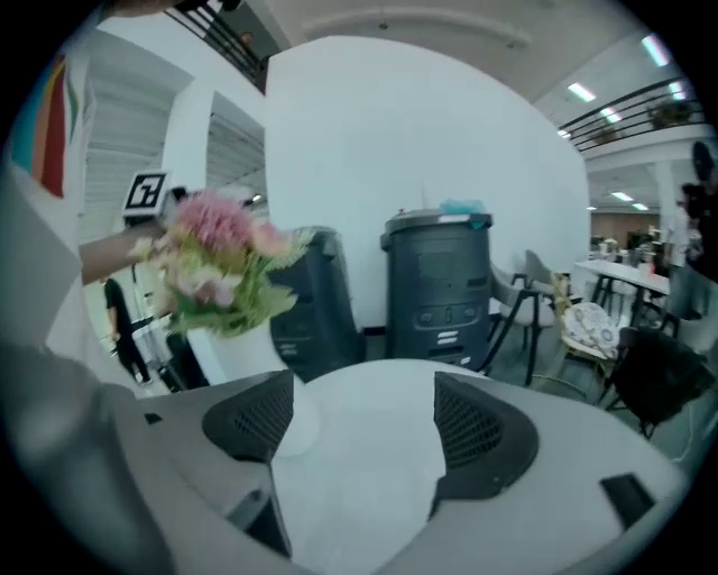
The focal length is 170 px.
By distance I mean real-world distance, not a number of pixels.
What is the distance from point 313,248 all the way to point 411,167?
3.527 feet

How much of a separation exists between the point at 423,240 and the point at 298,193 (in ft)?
4.096

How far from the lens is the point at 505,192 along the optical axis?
3.649 ft

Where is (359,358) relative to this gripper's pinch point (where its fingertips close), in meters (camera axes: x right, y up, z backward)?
(-0.001, -0.475, -1.128)

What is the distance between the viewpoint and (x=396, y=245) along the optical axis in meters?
0.795

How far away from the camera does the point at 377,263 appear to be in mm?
1443

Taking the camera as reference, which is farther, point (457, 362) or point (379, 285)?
point (379, 285)

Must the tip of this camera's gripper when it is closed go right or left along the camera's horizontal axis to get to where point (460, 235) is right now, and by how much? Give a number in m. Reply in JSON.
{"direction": "right", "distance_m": 0.458}

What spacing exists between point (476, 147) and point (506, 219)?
27.00 inches

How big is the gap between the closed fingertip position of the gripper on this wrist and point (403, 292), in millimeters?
753

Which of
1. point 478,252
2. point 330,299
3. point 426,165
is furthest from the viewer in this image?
point 426,165

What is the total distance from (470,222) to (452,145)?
1.066m

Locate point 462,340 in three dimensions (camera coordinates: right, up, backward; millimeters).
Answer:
(552, -279, -819)

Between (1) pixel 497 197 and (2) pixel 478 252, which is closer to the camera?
(2) pixel 478 252

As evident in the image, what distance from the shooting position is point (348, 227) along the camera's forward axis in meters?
1.398

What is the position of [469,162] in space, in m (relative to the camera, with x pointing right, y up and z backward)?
(0.919, 1.072, -1.093)

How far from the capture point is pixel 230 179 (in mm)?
2312

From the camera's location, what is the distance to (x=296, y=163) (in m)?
1.295

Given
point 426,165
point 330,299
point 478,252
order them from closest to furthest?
point 478,252 < point 330,299 < point 426,165

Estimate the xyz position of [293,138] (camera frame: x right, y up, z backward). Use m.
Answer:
(-0.632, 1.416, -1.228)

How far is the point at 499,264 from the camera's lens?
1.304m

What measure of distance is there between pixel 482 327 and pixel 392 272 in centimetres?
58.7

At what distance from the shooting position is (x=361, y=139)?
1161mm

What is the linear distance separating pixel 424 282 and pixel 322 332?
1.987 ft

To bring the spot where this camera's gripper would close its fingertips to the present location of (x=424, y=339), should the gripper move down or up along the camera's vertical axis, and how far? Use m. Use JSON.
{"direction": "down", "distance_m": 0.210}

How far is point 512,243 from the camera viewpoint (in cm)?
123.1
